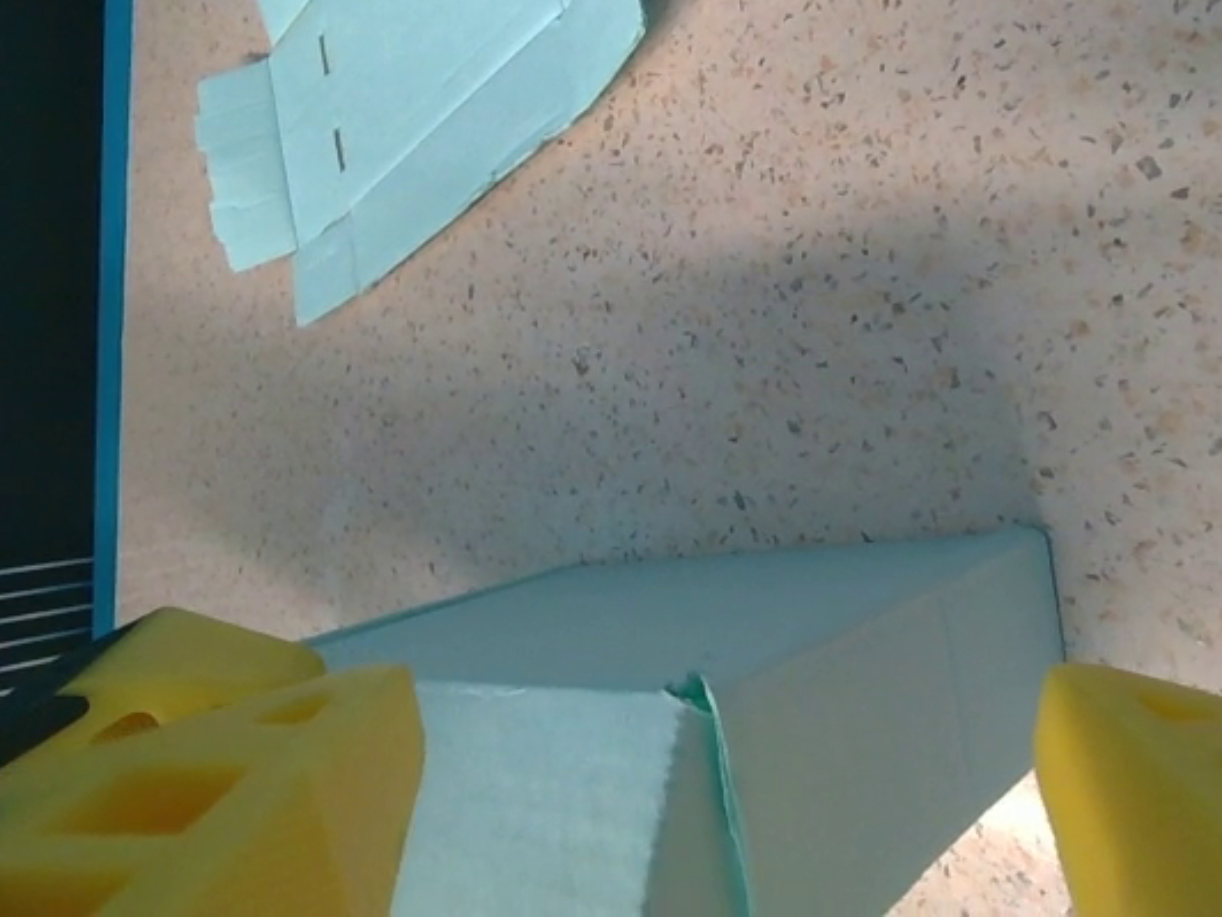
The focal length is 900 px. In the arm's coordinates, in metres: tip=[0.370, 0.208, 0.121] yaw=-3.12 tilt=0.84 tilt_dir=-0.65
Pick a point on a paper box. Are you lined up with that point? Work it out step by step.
Paper box: at (759, 731)
Spot straight below the gripper: (1093, 556)
Offset right in the picture ≈ -0.010 m
Offset up in the picture ≈ -0.011 m
Picture right, in the arm's axes = (cos(yaw), sin(yaw)) = (cos(-3.12), sin(-3.12)) = (-1.000, -0.022)
Picture up, in the arm's axes = (-sin(yaw), cos(yaw)) = (0.022, -1.000)
Move = offset right * picture right + offset up * picture up = -0.010 * (-1.000, -0.022) + (-0.011) * (0.022, -1.000) = (0.010, 0.011) m
Goal = tip + move = (0.370, 0.208) + (0.010, 0.011) = (0.380, 0.219) m
Length of the move = sqrt(0.010^2 + 0.011^2) = 0.015 m
Lined up (within 0.02 m)? 0.015 < 0.02, so yes
